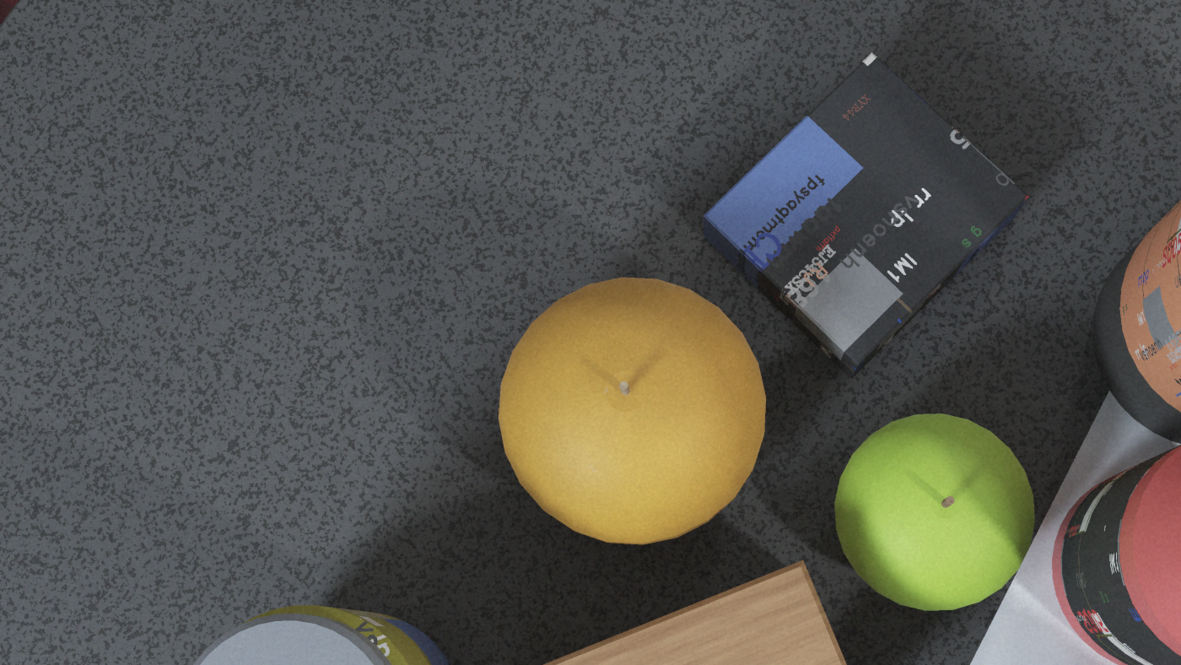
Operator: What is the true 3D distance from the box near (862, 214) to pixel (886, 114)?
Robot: 0.035 m or so.
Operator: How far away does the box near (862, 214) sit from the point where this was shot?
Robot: 0.543 m, roughly.
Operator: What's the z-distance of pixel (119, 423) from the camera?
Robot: Roughly 0.579 m from the viewpoint.
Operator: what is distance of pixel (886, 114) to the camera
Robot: Estimated at 0.549 m.
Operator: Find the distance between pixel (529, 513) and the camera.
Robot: I'd estimate 0.562 m.
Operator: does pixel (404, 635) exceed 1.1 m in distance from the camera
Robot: no
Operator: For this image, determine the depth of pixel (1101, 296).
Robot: 0.555 m.
